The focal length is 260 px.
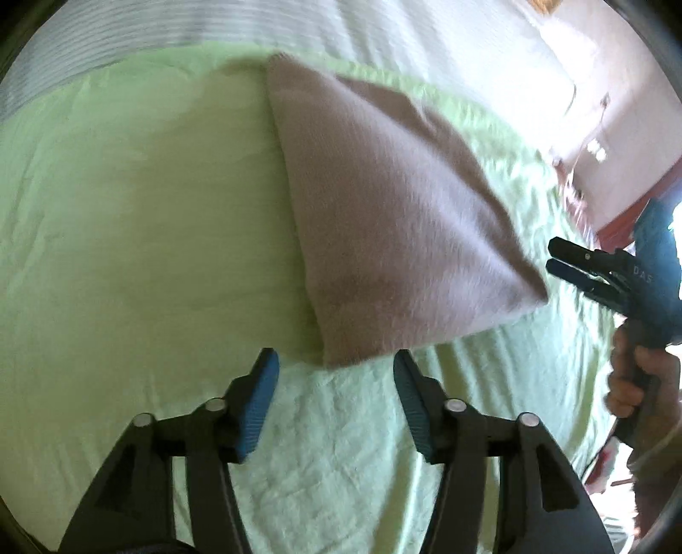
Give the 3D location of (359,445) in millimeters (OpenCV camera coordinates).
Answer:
(14, 100, 144)

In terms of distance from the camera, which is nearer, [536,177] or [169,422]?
[169,422]

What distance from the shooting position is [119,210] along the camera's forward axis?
13.8 centimetres

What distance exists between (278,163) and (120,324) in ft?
0.56

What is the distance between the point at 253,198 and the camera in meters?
0.18

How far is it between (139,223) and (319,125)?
150 mm

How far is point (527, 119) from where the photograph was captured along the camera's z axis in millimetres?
446

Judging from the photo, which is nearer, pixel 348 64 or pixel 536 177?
pixel 348 64

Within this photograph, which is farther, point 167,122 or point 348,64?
point 348,64

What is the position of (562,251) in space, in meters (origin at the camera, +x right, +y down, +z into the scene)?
(0.216, -0.033, 0.183)

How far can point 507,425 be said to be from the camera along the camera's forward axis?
0.06m

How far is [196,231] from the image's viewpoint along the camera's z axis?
15.7 cm

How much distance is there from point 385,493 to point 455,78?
574mm

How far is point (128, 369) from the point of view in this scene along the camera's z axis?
11.3 cm

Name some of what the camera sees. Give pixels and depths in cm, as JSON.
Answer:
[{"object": "green bedsheet", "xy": [128, 222], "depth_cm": 13.9}, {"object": "folded garment", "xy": [397, 239], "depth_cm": 15.3}]

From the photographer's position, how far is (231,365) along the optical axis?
0.14 m

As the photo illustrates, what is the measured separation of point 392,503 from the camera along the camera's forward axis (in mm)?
133

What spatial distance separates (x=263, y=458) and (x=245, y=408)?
81 millimetres
